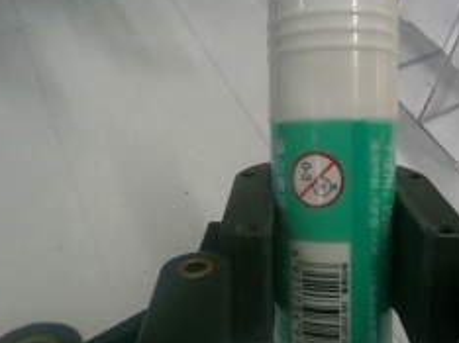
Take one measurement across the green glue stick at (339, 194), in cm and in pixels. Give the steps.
True size ≈ 2.4 cm
Opposite edges: (275, 194), (393, 194)
Size in pixels = 393 − 275 = 118 px
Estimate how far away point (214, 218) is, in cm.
19.2
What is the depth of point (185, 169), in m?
0.207
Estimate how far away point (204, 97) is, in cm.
23.5
